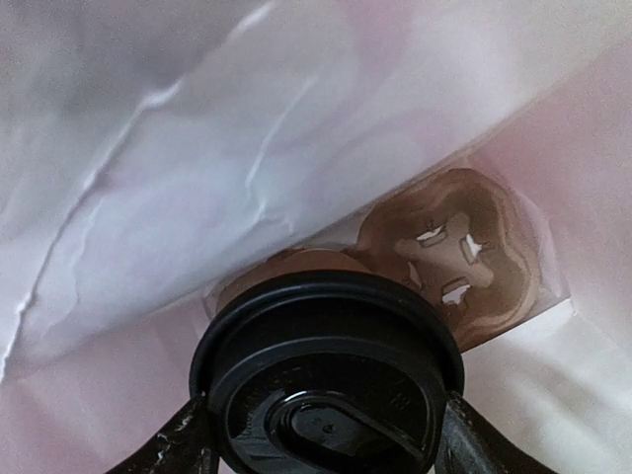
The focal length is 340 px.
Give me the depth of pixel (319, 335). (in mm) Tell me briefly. Looking through the camera, pixel (319, 335) is about 76 mm away.
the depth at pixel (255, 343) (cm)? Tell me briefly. Pixel (255, 343) lies at roughly 7.9 cm from the camera.
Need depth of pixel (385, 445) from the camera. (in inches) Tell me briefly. Pixel (385, 445) sits 3.2 in from the camera.
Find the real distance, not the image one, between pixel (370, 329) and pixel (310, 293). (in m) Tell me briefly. distance from pixel (370, 329) to pixel (310, 293) is roughly 0.018 m
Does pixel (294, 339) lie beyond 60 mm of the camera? yes
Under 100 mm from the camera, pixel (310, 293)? yes
